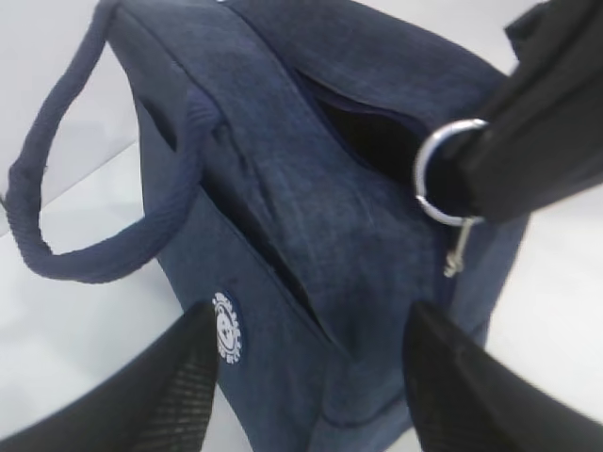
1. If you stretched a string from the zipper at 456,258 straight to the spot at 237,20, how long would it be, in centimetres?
Just about 11.8cm.
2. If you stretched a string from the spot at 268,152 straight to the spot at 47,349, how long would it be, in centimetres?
Just about 23.4cm.
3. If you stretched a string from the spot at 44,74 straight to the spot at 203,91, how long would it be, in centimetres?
Just about 23.7cm.
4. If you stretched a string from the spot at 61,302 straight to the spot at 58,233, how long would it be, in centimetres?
Just about 6.6cm.
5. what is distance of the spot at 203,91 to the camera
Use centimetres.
That's 14.9cm.
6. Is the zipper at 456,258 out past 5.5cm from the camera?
Yes.
